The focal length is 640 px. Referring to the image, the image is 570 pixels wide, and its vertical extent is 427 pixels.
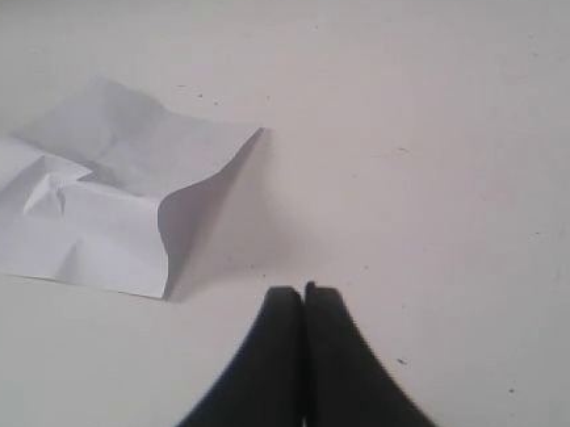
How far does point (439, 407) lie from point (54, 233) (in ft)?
0.598

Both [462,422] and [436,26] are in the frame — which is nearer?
[462,422]

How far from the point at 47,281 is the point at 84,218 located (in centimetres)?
3.1

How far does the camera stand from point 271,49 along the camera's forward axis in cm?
40.3

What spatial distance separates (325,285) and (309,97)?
0.130 metres

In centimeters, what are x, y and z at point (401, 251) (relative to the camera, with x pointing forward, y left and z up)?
(29.3, -5.2, -1.7)

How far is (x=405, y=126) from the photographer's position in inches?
13.75

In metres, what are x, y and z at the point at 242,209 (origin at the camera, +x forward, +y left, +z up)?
(0.313, 0.021, 0.002)

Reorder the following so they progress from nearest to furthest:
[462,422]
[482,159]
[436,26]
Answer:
[462,422] < [482,159] < [436,26]

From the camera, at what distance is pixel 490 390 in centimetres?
25.0

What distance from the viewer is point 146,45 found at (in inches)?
16.12

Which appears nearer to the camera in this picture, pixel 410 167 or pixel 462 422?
pixel 462 422

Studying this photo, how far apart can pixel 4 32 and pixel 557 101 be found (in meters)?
0.349

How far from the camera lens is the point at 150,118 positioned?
0.354 meters

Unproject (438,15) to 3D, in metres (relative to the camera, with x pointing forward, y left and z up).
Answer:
(0.423, -0.102, 0.132)

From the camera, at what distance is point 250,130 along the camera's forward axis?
0.349 metres

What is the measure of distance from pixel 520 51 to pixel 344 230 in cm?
18.3

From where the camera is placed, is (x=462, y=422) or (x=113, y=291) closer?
(x=462, y=422)

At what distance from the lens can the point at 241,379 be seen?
8.8cm

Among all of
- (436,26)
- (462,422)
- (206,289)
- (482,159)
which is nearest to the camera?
(462,422)

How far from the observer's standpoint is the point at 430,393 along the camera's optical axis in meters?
0.250

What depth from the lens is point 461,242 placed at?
29.5cm

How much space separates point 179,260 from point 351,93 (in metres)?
0.147
